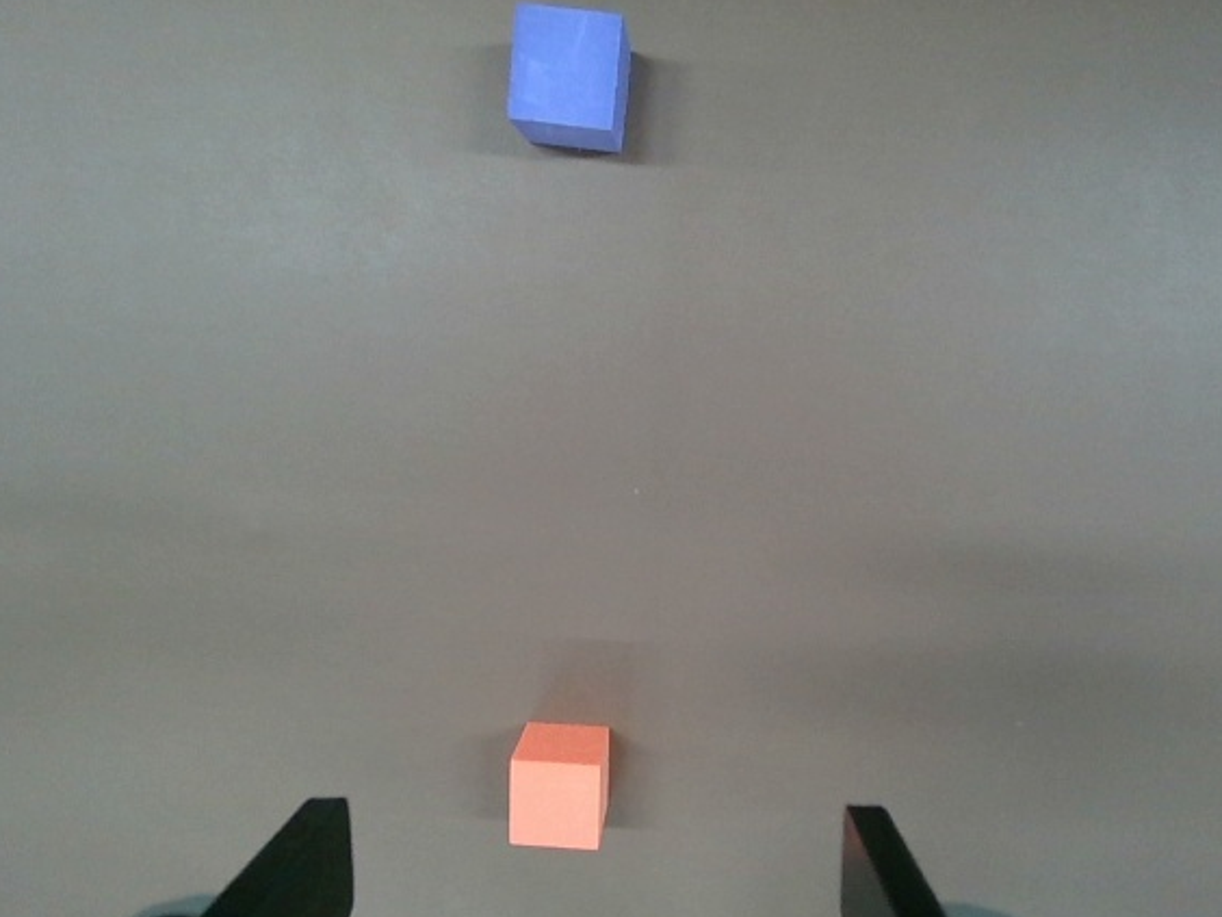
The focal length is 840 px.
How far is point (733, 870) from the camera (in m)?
0.632
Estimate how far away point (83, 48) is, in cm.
52.5
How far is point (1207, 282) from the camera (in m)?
0.531
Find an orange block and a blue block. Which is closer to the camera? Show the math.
Orange block: pixel (560, 761), depth: about 56.1 cm
Blue block: pixel (570, 57), depth: about 46.1 cm
Comparison: 46.1 < 56.1
Answer: blue block
